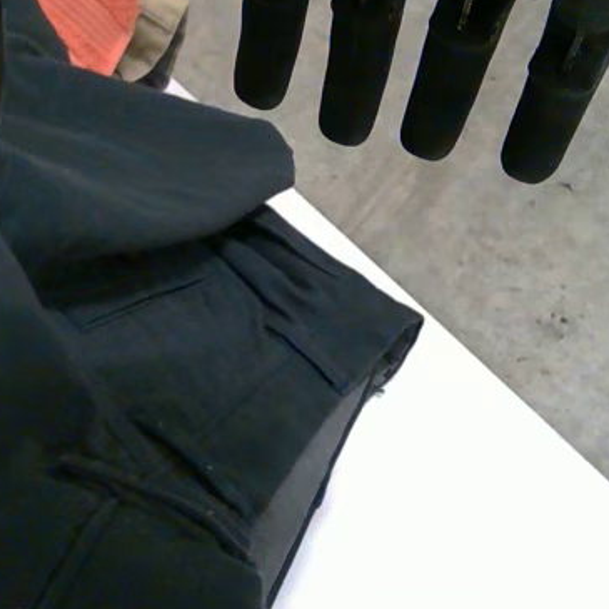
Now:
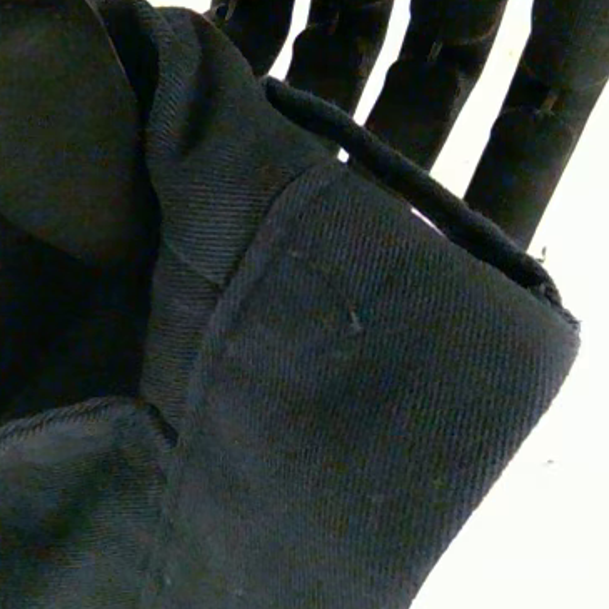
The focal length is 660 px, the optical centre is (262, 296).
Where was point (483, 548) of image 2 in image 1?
[479, 387]
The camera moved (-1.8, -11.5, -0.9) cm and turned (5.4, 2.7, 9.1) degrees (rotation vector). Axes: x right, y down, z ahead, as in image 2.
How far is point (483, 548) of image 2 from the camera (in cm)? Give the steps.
Same point in image 1: (479, 387)
Lens distortion: small
With the camera's turn undone = (479, 387) rotated by (-5.4, -2.7, -9.1) degrees = (465, 416)
Disparity in y = 416 - 548 = -132 px
Pixels from centre = 416 - 296 = 120 px
Depth = (focal length * move down - pixels from centre * move ahead) / disparity = (660 * (-11.5) - 120 * (-0.9)) / (-132) = (-7590 - (-108)) / (-132) = -7482 / (-132) = 56.7 cm
